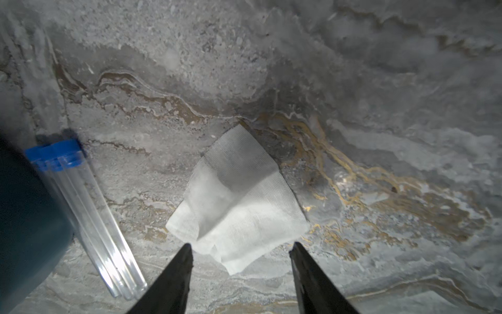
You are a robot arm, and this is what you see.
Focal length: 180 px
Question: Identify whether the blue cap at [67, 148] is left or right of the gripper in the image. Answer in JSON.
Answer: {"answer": "left"}

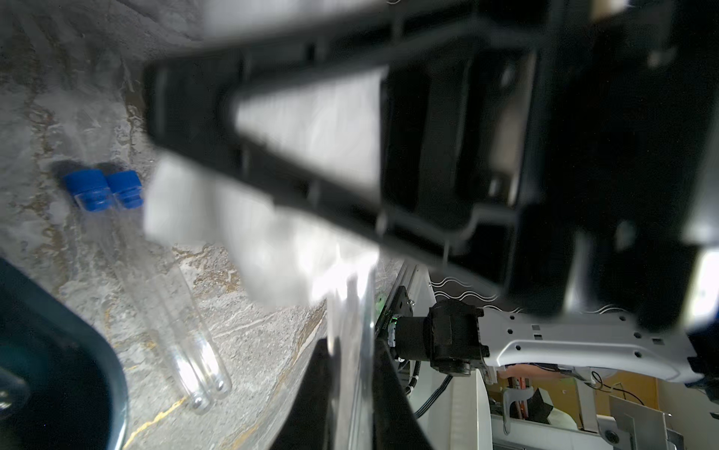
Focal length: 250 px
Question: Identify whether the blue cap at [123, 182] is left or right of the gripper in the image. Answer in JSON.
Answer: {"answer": "left"}

